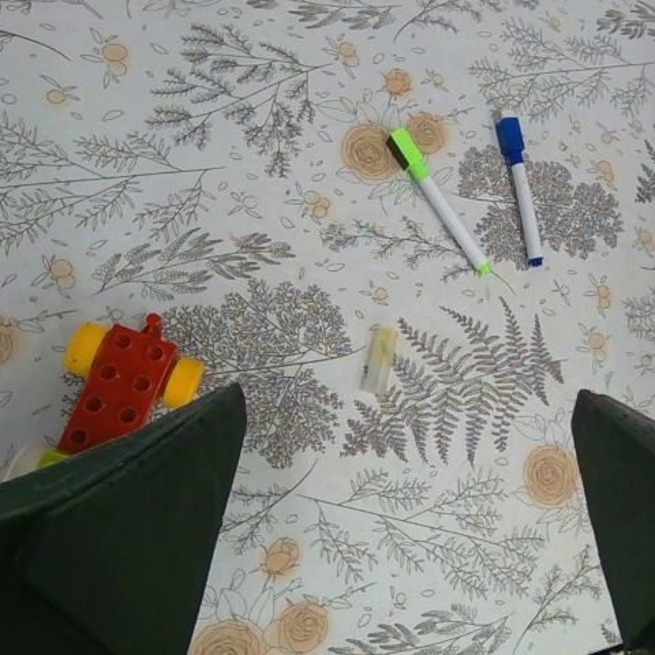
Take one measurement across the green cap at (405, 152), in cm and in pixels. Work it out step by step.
True span ≈ 3.4 cm
Opposite edges: (393, 132), (422, 178)
Span in pixels = √((422 − 393)² + (178 − 132)²) = 54 px
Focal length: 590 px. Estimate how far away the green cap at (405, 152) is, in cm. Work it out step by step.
Depth = focal length × true span / span in pixels = 590 × 3.4 / 54 = 37.1 cm
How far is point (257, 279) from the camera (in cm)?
34.0
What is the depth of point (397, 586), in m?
0.337
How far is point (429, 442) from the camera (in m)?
0.357
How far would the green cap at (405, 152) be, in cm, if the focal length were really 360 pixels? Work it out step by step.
Depth = focal length × true span / span in pixels = 360 × 3.4 / 54 = 22.7 cm
